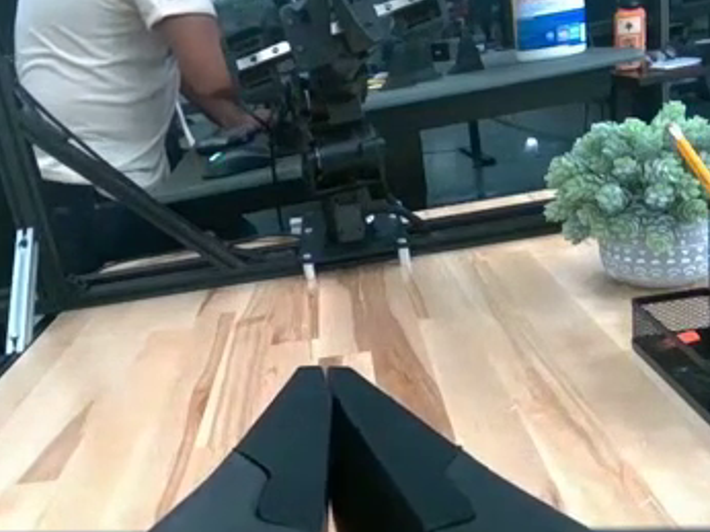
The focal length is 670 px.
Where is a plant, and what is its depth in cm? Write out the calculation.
Location: (630, 196)
Edges: (607, 123), (682, 226)
Span in pixels = sqrt((682 - 607)**2 + (226 - 123)**2) = 127 px
Physical span ~ 10.0 cm
Depth = focal length * physical span / span in pixels = 670 * 10.0 / 127 = 52.8 cm
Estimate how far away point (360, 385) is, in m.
0.098
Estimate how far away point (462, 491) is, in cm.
6.5
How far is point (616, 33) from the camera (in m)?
2.395
